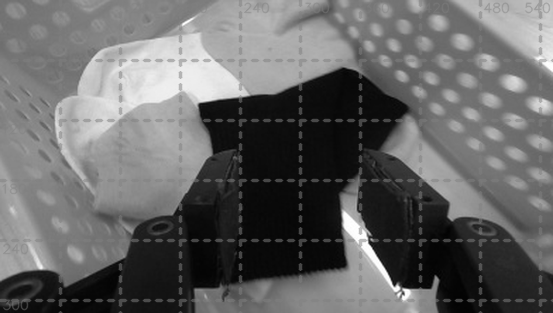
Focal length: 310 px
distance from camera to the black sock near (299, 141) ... 0.184 meters.
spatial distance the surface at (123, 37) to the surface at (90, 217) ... 0.135 meters.
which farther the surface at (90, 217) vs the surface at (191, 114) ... The surface at (191, 114).
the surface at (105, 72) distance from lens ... 0.219 meters.
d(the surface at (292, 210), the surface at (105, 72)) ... 0.167 meters.
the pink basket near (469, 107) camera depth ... 0.169 meters.
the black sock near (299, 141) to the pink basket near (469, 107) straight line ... 0.095 meters.
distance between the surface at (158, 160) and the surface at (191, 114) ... 0.038 meters.
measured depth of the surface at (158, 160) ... 0.186 meters.
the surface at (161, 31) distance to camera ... 0.236 meters.
